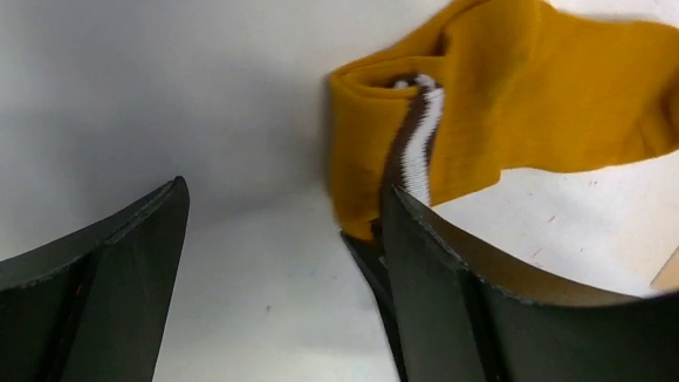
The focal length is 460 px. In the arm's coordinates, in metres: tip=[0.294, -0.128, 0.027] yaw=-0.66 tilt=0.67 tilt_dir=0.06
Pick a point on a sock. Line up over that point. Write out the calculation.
Sock: pixel (508, 82)
Spot straight below the gripper: (258, 167)
Offset right in the picture ≈ 0.106 m
Offset up in the picture ≈ 0.019 m
Picture right, in the arm's axes = (cos(yaw), sin(yaw)) = (cos(-0.66), sin(-0.66)) = (0.790, -0.613)
Picture up, in the arm's axes = (-sin(yaw), cos(yaw)) = (0.613, 0.790)
Move = offset right × picture right + offset up × picture up = 0.106 × (0.790, -0.613) + 0.019 × (0.613, 0.790) = (0.095, -0.050) m
Goal = tip + move = (0.294, -0.128) + (0.095, -0.050) = (0.389, -0.178) m
Length of the move = √(0.095² + (-0.050)²) = 0.107 m
Lined up already (within 0.02 m)? 0.107 ≥ 0.02, so no
